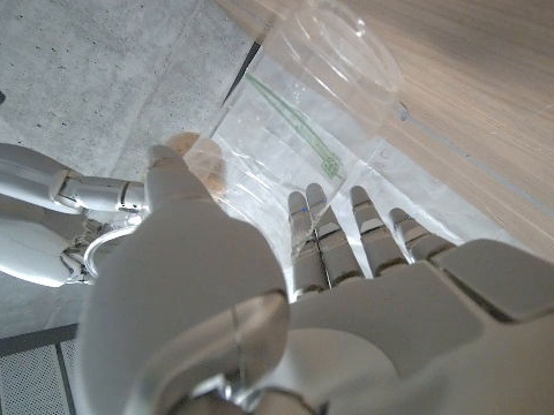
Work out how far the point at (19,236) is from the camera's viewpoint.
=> 7.8 inches
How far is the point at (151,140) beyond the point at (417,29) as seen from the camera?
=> 34.5 inches
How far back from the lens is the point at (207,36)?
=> 37.4 inches
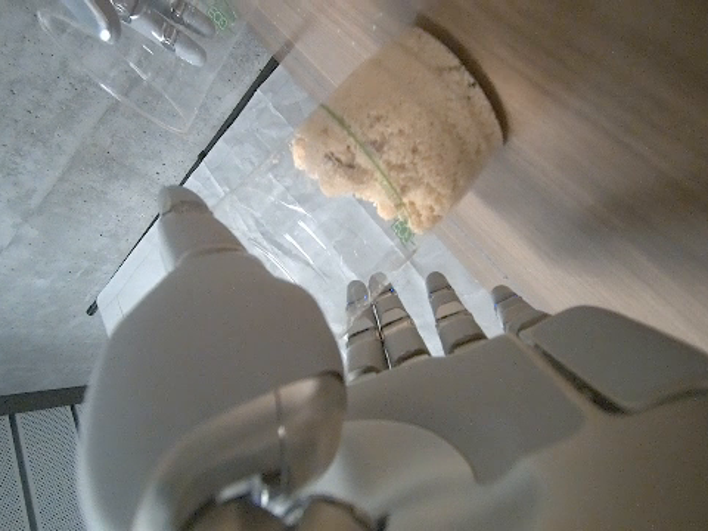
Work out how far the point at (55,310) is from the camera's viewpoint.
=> 45.2 inches
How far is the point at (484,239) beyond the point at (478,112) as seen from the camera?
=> 7.4 inches
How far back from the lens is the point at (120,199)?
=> 40.2 inches
